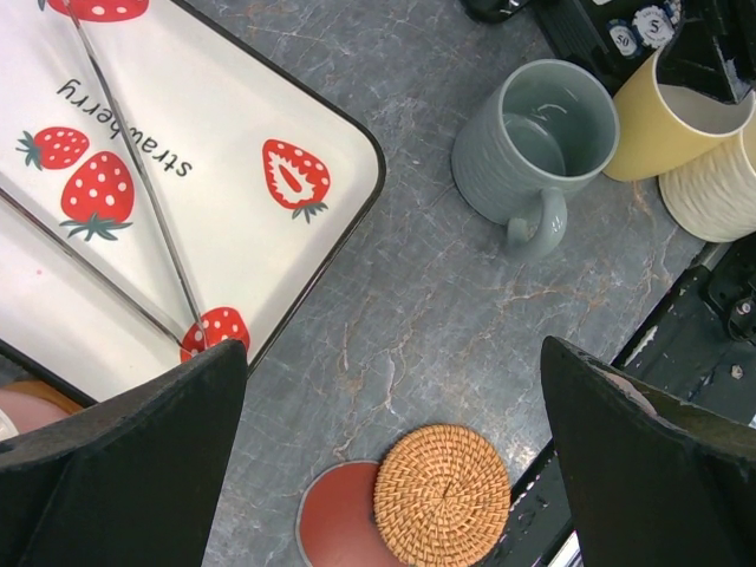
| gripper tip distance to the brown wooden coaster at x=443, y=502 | 24.4 cm. |
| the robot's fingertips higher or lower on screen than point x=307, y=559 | Higher. |
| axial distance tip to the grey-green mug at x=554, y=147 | 26.7 cm. |
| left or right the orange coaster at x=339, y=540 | Left. |
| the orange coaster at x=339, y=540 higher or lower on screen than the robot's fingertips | Lower. |
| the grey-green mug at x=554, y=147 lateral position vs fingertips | Right 13.1 cm. |
